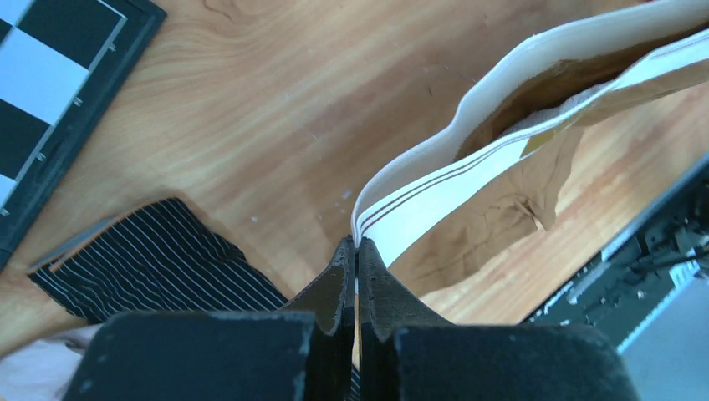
The depth of the point at (382,129) is 27.9 cm.
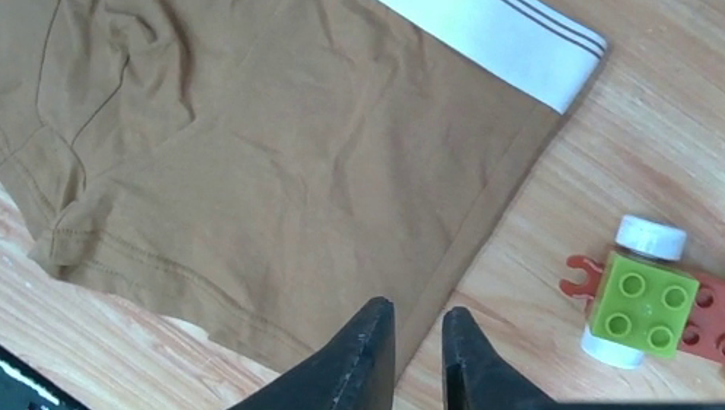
The depth of the point at (279,244) is 30.6 cm.
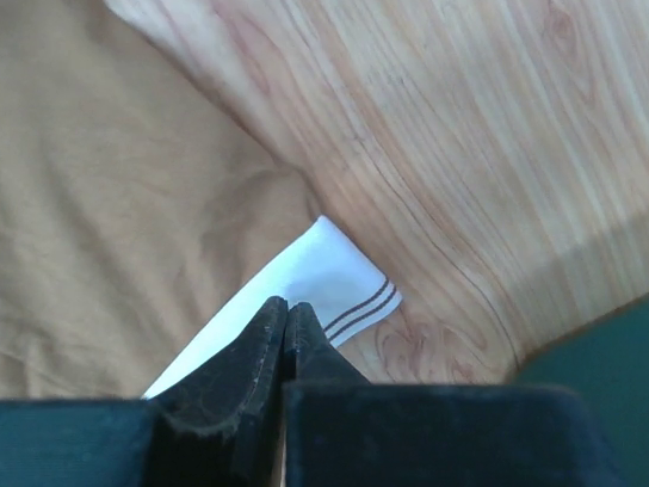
The depth of the point at (247,424) is 6.3 cm.
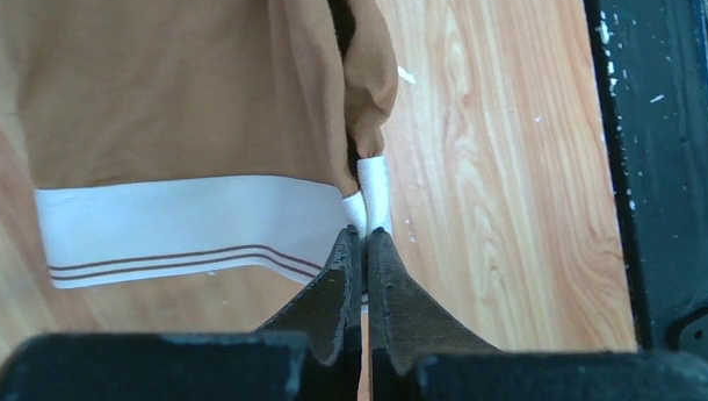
The depth of the point at (153,236) is 20.6 cm.
